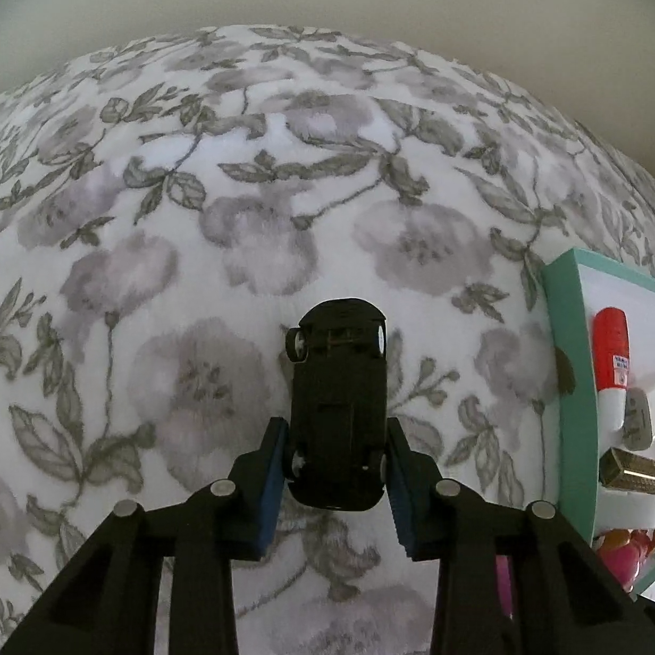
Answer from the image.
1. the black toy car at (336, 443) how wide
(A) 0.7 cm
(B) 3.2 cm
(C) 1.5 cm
(B) 3.2 cm
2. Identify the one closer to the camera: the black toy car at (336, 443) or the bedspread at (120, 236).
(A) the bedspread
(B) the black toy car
(B) the black toy car
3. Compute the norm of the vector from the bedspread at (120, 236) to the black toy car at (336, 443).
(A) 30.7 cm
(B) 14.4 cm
(B) 14.4 cm
